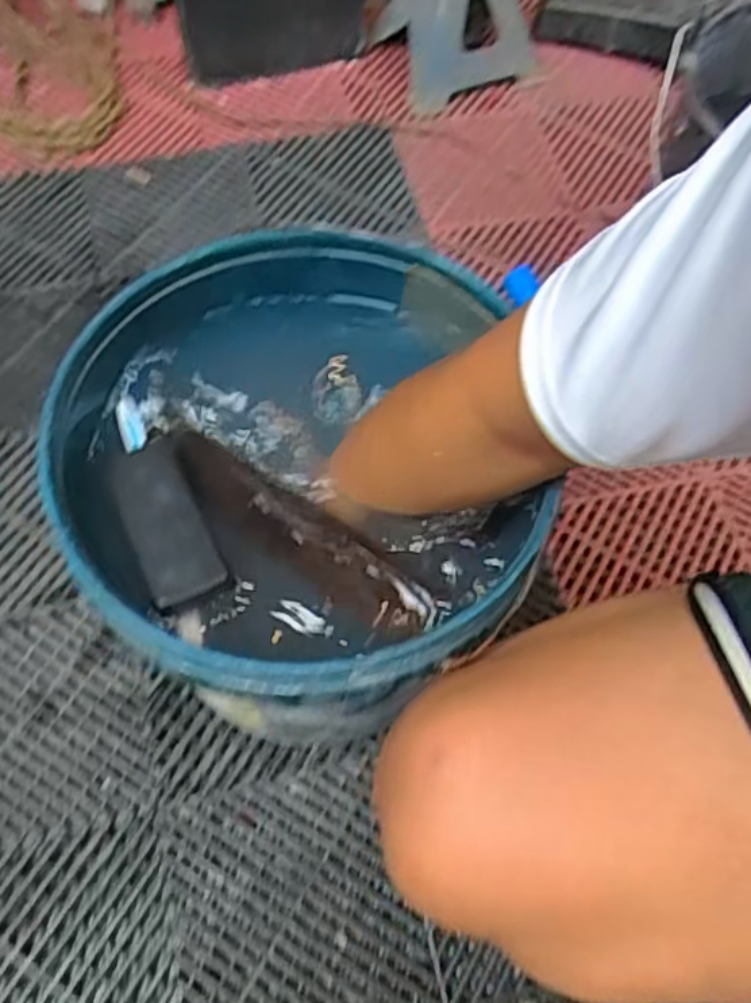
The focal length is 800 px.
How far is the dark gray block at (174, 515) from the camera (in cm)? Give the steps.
Endpoints: (123, 453), (192, 603)
Physical size ~ 10.0 cm
Apparent size = sqrt((192 - 123)**2 + (603 - 453)**2) = 165 px
Depth = focal length * physical size / apparent size = 800 * 10.0 / 165 = 48.5 cm
